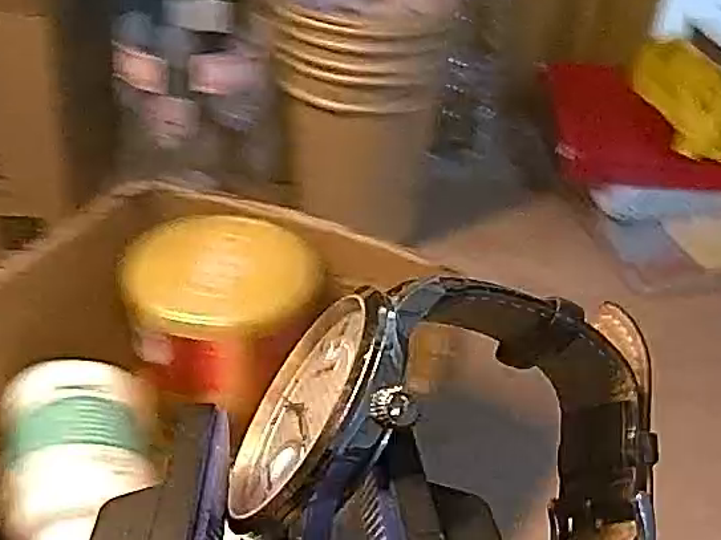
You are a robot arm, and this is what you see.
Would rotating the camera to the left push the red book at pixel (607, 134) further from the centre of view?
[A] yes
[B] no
[A] yes

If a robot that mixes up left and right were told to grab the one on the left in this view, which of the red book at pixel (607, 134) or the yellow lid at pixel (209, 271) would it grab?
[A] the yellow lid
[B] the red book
[B] the red book

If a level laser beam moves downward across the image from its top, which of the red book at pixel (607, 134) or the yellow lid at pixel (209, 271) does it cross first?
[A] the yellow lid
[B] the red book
[B] the red book

